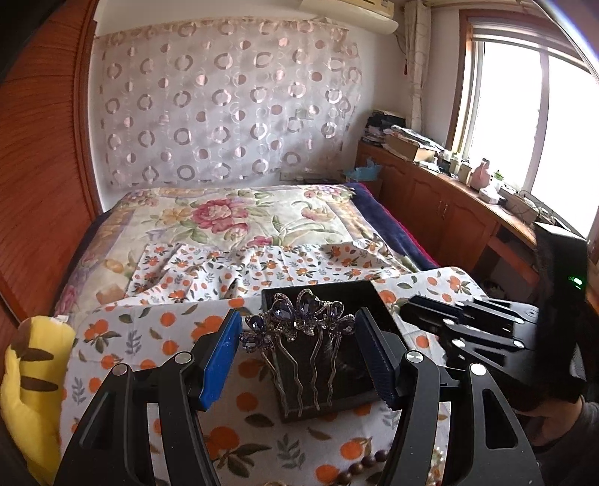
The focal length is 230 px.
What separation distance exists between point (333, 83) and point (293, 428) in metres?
2.168

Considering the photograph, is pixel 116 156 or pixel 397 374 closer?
pixel 397 374

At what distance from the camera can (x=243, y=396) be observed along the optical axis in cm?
19.0

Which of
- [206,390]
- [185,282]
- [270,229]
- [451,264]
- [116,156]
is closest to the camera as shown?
[206,390]

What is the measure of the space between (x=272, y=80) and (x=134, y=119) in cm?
116.6

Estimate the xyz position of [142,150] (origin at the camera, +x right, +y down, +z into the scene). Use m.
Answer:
(-1.290, -0.856, 1.425)

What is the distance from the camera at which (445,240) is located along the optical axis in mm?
1283

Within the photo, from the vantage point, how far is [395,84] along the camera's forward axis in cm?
165.7

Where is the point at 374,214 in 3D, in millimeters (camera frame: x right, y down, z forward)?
(397, -213, 1155)

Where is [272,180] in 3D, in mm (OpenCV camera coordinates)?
(-243, -667, 2001)

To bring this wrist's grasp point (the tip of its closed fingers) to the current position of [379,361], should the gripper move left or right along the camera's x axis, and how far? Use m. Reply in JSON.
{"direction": "right", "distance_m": 0.032}

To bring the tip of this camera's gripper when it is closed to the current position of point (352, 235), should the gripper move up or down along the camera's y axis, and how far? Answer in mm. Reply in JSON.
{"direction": "up", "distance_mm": 115}

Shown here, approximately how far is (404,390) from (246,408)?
0.176 m

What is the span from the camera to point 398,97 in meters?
1.731

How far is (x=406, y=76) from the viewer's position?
1502mm

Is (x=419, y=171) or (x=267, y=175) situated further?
(x=267, y=175)

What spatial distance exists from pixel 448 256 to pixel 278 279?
117.3cm

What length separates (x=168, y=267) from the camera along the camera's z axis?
25.52 inches

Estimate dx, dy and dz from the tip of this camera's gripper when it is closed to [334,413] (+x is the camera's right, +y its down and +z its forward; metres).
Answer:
(0.034, 0.120, 0.053)

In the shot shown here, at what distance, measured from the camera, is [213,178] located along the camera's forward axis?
71.41 inches

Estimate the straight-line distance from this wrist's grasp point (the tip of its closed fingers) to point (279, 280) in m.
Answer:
0.572

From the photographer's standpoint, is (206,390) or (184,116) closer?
(206,390)

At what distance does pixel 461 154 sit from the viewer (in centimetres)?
144.0

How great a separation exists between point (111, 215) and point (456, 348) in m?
1.281

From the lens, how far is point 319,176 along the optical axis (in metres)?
2.055

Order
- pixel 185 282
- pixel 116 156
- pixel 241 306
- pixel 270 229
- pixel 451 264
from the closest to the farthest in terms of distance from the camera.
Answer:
pixel 241 306 < pixel 185 282 < pixel 270 229 < pixel 451 264 < pixel 116 156

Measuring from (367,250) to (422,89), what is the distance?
1842mm
